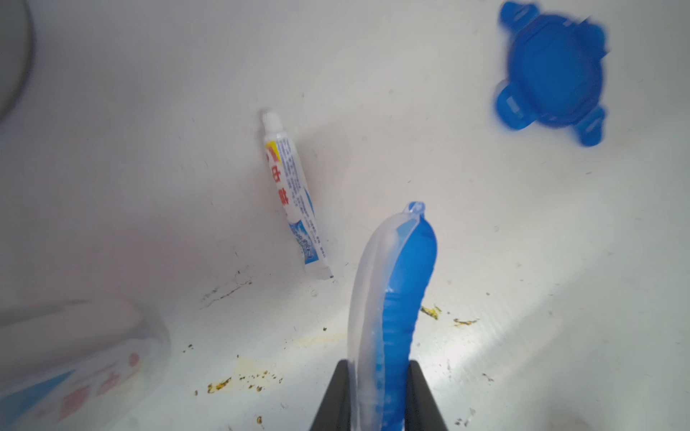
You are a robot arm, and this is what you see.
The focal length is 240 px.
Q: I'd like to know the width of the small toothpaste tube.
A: For the small toothpaste tube, the width is 19 millimeters.
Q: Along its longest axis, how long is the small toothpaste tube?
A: The physical length of the small toothpaste tube comes to roughly 110 millimeters.
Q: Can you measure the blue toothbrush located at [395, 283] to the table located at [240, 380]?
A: Measured in 3D, the distance from the blue toothbrush to the table is 133 millimeters.
